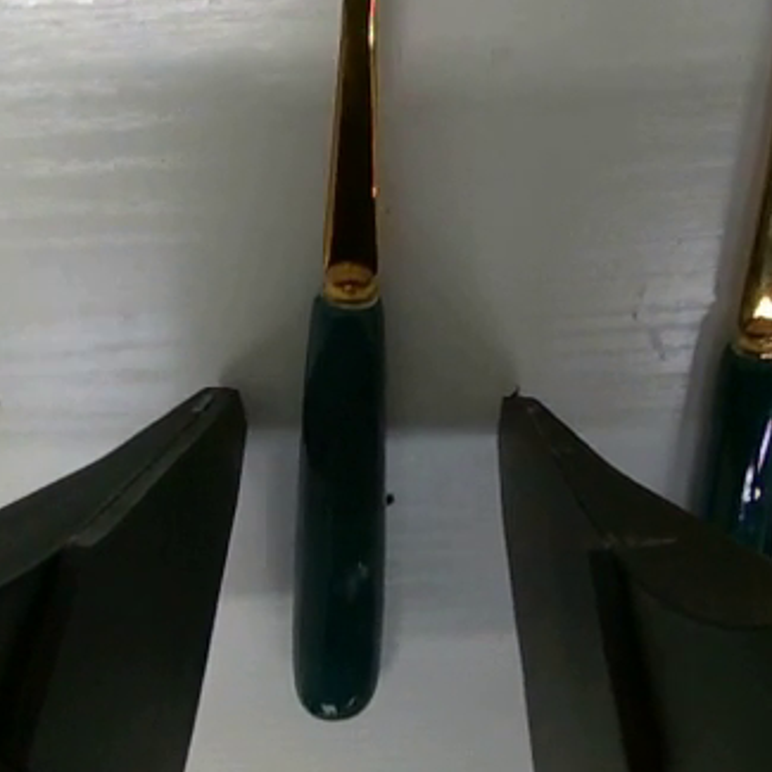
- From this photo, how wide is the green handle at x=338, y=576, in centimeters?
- 1.3 cm
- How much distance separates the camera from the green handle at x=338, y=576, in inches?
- 5.9 in
